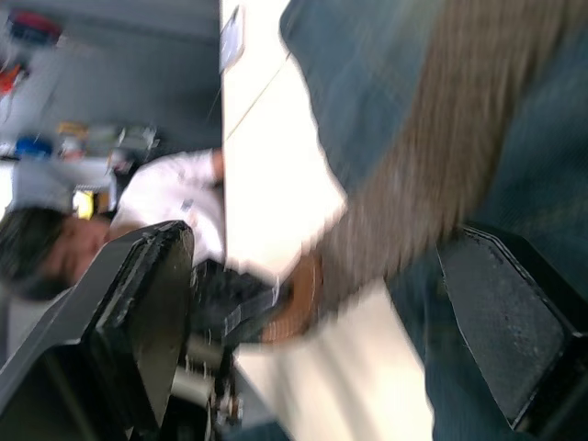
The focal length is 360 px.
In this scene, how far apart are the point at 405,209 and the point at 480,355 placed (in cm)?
3.6

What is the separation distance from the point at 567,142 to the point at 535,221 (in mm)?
26

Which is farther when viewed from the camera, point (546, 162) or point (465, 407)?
point (465, 407)

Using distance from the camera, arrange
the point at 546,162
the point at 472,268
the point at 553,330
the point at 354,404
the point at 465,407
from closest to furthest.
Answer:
1. the point at 553,330
2. the point at 472,268
3. the point at 546,162
4. the point at 465,407
5. the point at 354,404

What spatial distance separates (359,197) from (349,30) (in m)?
0.184

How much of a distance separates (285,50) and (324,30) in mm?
114

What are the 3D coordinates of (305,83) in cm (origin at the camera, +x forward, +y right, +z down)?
(32.5, 1.1, -11.8)

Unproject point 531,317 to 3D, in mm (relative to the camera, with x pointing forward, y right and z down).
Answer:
(63, 42, 18)

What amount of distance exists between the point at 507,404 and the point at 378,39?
203 millimetres

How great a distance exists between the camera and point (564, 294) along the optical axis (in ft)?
0.198

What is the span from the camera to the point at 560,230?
0.350 ft

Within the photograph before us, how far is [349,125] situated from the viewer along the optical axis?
0.810ft

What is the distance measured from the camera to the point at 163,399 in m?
0.072

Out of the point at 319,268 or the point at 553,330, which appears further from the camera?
the point at 319,268

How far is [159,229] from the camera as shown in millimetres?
82

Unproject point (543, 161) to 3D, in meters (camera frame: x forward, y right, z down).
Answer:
(0.110, 0.077, -0.016)

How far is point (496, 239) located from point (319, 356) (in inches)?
9.33

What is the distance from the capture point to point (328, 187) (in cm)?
28.3

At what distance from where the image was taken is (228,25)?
2.310 feet

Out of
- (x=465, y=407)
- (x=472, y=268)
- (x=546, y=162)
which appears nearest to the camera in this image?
(x=472, y=268)

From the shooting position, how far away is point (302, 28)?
0.327m

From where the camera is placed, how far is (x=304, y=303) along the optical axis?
0.441ft

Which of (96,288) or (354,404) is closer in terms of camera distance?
(96,288)
